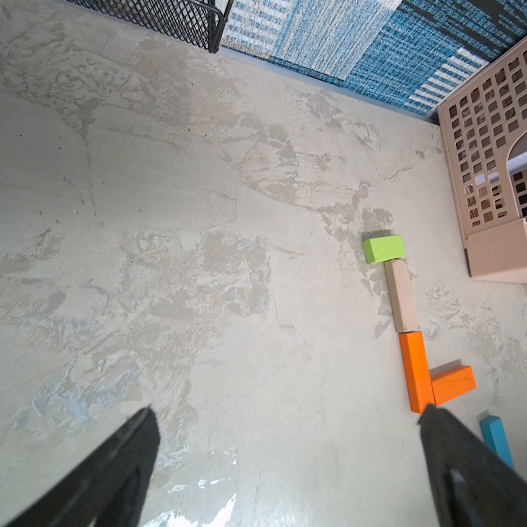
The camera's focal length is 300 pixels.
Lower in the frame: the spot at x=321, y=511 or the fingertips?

the spot at x=321, y=511

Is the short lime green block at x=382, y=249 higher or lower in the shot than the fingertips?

higher

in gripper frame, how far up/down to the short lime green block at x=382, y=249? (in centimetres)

7.8 down

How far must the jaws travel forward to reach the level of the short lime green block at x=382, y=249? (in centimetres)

28.7

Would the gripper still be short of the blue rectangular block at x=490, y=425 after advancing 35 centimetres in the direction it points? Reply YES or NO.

NO

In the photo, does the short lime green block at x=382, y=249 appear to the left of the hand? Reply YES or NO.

NO

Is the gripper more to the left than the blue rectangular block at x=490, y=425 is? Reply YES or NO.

YES

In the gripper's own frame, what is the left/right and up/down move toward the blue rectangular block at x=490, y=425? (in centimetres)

26.3 right, 29.1 down

